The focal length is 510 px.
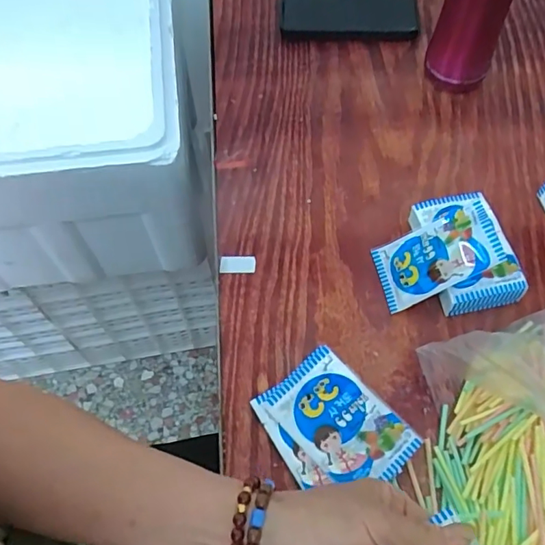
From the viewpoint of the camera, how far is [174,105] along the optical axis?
1.870 feet

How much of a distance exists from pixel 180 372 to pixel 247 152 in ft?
2.214

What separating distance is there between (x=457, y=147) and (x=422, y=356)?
0.835ft

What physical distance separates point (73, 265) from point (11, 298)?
0.760 ft

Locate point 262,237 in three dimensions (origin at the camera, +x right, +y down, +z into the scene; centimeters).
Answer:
(-0.9, -3.4, 49.7)

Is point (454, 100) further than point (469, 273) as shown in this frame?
Yes

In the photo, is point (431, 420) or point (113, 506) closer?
point (113, 506)

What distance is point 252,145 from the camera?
559 mm

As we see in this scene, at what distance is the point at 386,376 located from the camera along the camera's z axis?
0.422m

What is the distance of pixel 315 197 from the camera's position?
1.695ft

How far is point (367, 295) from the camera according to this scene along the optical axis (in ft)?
1.510

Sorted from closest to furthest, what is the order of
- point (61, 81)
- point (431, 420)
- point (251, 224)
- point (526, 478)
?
1. point (526, 478)
2. point (431, 420)
3. point (251, 224)
4. point (61, 81)

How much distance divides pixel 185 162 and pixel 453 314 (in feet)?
1.025

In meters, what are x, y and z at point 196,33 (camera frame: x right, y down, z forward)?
(-0.146, -0.459, 1.007)

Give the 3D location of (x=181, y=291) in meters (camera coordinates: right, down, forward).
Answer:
(-0.159, 0.033, 0.903)

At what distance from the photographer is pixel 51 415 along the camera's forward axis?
339mm

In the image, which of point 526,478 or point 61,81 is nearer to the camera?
point 526,478

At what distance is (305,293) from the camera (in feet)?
1.521

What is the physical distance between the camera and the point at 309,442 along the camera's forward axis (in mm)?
391

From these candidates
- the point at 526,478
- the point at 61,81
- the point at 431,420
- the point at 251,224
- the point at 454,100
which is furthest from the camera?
the point at 61,81

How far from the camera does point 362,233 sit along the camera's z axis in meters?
0.496

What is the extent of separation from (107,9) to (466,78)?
568mm

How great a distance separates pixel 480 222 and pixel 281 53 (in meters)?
0.346
